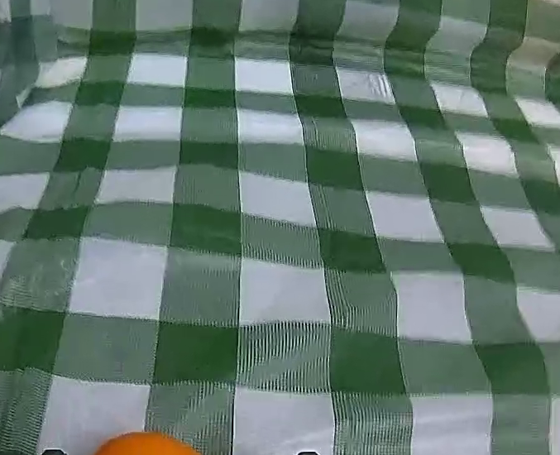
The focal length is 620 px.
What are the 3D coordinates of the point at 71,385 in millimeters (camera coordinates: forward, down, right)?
(190, 52, -69)

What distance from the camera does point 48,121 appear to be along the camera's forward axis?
0.307 m

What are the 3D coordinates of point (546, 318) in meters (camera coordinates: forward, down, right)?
(0.254, 0.036, 0.119)

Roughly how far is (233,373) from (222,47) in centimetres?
23.5

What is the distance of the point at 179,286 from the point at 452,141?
0.195m

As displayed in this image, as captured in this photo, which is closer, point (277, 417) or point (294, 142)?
point (277, 417)

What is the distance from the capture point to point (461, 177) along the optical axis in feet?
1.054

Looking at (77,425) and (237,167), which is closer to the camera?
(77,425)

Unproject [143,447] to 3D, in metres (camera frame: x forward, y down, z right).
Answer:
(0.153, 0.058, -0.036)

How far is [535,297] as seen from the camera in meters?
0.262

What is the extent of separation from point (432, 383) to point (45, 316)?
5.67 inches

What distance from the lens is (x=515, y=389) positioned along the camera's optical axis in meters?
0.224

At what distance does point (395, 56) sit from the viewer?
389mm

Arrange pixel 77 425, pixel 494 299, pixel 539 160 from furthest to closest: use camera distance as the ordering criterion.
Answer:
pixel 539 160
pixel 494 299
pixel 77 425

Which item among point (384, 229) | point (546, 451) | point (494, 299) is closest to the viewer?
point (546, 451)

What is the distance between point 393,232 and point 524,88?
0.204 meters

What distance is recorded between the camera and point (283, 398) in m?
0.203

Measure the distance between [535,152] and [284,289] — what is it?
208mm

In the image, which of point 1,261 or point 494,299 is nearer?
point 1,261

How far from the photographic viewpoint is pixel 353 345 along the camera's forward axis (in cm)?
22.5

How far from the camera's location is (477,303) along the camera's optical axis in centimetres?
25.4

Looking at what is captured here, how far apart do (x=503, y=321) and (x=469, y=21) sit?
0.725ft

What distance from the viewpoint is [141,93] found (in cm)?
33.5
